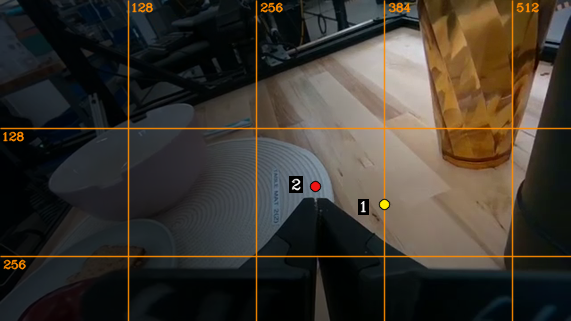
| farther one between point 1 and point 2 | Point 2. |
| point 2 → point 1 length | 8 cm. |
